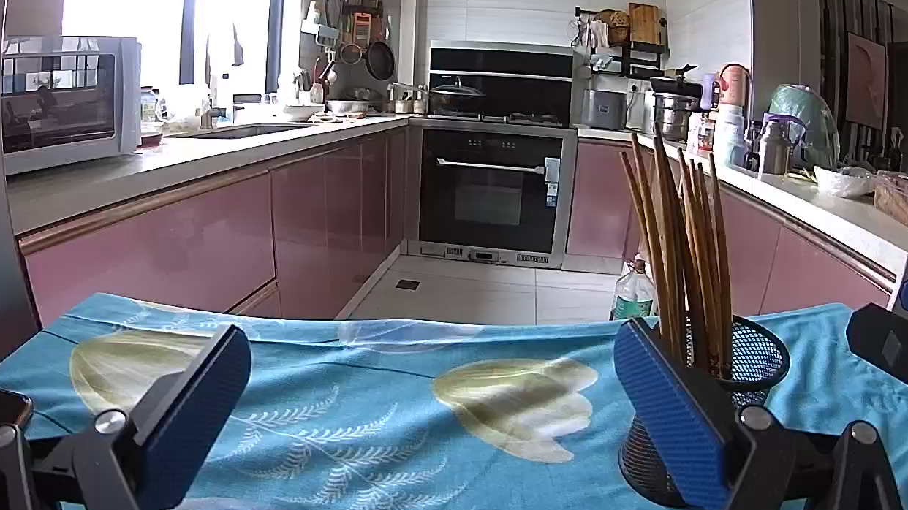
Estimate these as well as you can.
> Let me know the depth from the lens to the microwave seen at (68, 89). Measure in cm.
62.9 cm
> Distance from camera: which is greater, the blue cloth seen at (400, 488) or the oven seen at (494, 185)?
the oven
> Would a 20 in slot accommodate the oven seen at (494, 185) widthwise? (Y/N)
N
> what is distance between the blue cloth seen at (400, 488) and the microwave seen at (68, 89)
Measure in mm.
869 mm
